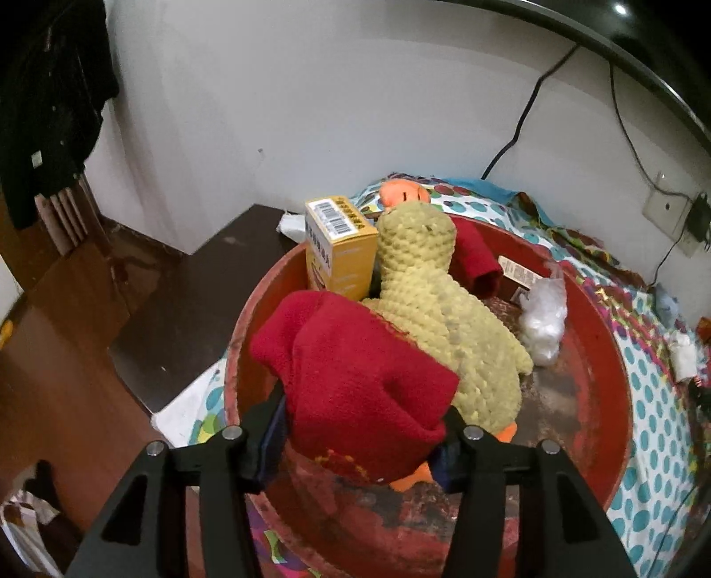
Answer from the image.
* **depth reading for the spot at (427,387):** 3 inches
* **more remote of the spot at (365,339) and the spot at (429,342):** the spot at (429,342)
* **the spot at (365,339) / the spot at (522,122) distance:** 16 inches
* **the spot at (522,122) distance from lens:** 10 inches
* **the spot at (530,411) camera range:** 7 inches
